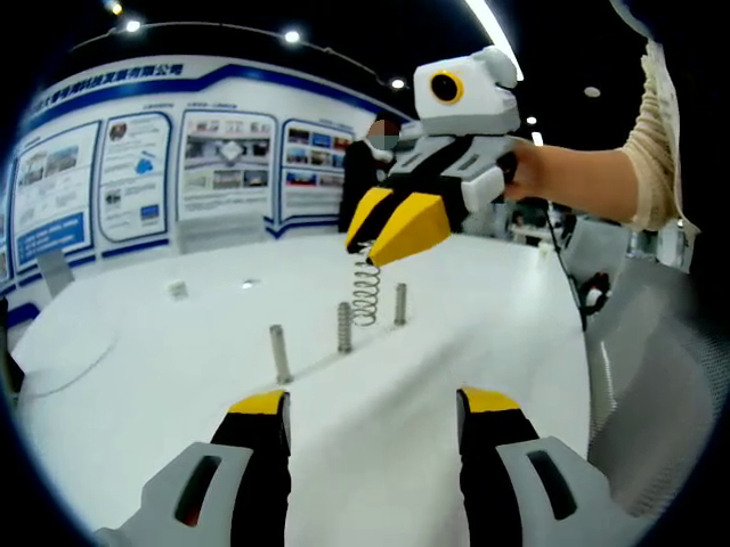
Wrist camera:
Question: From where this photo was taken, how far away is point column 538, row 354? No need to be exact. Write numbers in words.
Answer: two hundred forty-two millimetres

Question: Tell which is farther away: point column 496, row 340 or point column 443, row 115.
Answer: point column 496, row 340

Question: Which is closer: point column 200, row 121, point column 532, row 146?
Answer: point column 532, row 146

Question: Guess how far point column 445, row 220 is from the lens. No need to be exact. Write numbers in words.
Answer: one hundred twenty-five millimetres

